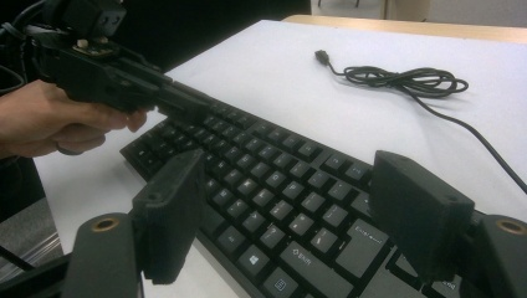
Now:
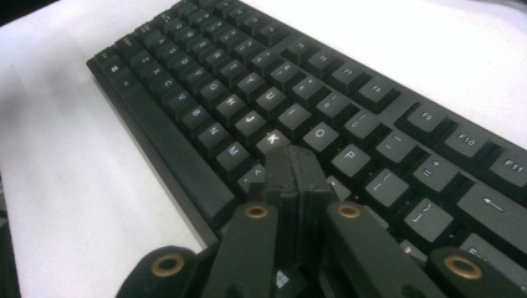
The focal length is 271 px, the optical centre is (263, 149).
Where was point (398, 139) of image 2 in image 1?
[320, 175]
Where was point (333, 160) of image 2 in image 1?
[283, 191]
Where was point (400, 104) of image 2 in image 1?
[322, 156]
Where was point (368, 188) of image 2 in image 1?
[303, 203]
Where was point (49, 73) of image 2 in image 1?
[89, 161]
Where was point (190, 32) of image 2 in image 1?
[192, 125]
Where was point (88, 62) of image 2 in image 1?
[121, 150]
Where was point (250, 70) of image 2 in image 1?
[232, 145]
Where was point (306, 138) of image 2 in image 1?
[267, 181]
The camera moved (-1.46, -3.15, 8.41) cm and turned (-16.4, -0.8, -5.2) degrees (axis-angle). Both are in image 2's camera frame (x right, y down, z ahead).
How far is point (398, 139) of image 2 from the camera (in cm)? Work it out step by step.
In image 1: (320, 175)
Lens distortion: small
Corrected for the turn = (320, 175) rotated by (16.4, 0.8, 5.2) degrees = (326, 102)
Parallax in x = 326 − 398 = -72 px
Pixels from centre = 326 − 263 = 63 px
Depth = (focal length × move right − pixels from centre × move ahead) ÷ parallax = (271 × (-1.46) − 63 × 8.41) ÷ (-72) = (-395.66 − 529.83) ÷ (-72) = -925.49 ÷ (-72) = 12.9 cm
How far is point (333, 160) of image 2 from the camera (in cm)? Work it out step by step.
In image 1: (283, 191)
Lens distortion: small
Corrected for the turn = (283, 191) rotated by (16.4, 0.8, 5.2) degrees = (286, 115)
Parallax in x = 286 − 333 = -47 px
Pixels from centre = 286 − 263 = 23 px
Depth = (focal length × move right − pixels from centre × move ahead) ÷ parallax = (271 × (-1.46) − 23 × 8.41) ÷ (-47) = (-395.66 − 193.43) ÷ (-47) = -589.09 ÷ (-47) = 12.5 cm
